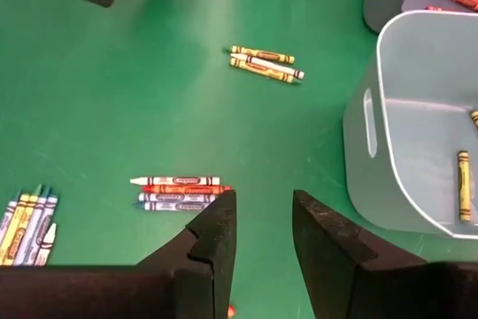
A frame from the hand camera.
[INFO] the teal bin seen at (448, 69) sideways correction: right by 20.4 cm
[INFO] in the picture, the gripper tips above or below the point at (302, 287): above
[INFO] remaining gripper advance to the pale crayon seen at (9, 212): 14.7 cm
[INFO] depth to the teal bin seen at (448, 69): 29.8 cm
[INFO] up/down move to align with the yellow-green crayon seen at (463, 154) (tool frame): down by 5.5 cm
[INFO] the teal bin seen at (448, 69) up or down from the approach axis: up
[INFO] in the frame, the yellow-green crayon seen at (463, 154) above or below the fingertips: above
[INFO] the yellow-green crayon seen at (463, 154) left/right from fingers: right by 23.7 cm
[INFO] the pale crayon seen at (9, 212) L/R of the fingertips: left
